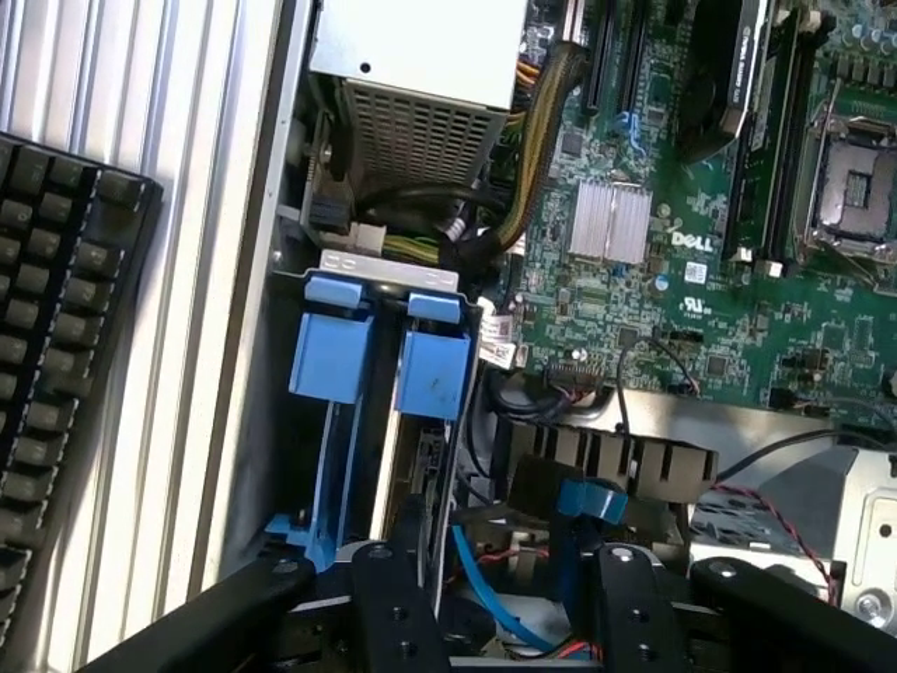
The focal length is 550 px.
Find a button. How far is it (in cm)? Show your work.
Pixel: (30, 168)
Endpoints: (23, 190), (35, 150)
Apparent span = √((35 − 23)² + (190 − 150)²) = 42 px
True span ≈ 2.2 cm
Depth = focal length × true span / apparent span = 550 × 2.2 / 42 = 28.8 cm
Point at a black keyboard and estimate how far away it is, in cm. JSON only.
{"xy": [79, 218], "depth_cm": 29.1}
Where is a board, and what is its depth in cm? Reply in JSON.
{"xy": [580, 309], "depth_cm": 32.6}
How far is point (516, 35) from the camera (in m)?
0.17
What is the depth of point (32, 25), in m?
0.32
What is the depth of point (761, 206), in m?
0.30
